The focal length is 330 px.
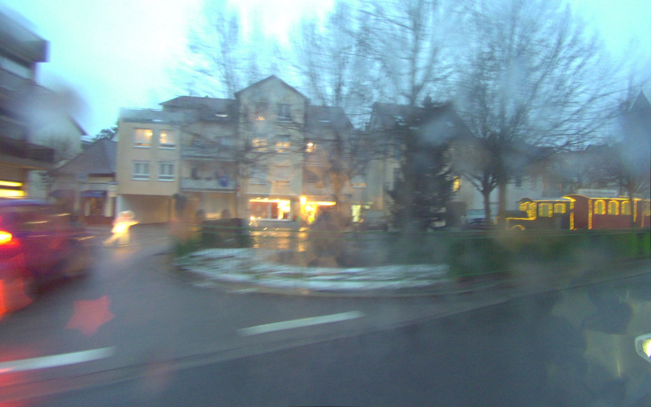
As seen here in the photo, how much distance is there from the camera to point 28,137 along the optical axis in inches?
738

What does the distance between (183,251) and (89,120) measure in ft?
88.8

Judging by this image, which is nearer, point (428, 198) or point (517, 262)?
point (517, 262)

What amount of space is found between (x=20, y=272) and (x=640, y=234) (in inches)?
612

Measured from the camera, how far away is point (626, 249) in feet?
33.2

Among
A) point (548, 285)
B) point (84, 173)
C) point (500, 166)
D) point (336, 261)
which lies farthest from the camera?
point (84, 173)

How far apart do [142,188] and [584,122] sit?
30522 mm

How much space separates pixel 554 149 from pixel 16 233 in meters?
15.5

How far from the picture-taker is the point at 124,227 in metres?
12.1

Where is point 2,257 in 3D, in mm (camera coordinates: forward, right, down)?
(4205, -4105, 625)

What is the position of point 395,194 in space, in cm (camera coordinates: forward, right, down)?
(1898, 384, -65)

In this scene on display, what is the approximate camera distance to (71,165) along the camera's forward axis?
27.0 meters

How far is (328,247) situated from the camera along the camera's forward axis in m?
8.80

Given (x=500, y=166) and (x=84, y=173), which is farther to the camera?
(x=84, y=173)

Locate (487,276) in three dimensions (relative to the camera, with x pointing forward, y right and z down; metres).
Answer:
(6.87, 3.29, 1.39)

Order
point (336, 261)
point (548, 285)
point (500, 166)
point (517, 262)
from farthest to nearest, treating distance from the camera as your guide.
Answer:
point (500, 166)
point (336, 261)
point (517, 262)
point (548, 285)

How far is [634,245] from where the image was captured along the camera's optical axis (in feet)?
34.8

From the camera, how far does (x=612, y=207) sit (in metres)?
17.5

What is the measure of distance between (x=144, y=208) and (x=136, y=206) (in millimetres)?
1097

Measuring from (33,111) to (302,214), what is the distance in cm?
1950

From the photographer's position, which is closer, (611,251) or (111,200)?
(611,251)

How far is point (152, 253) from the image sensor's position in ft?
32.1

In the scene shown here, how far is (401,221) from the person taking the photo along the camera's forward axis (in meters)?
10.6
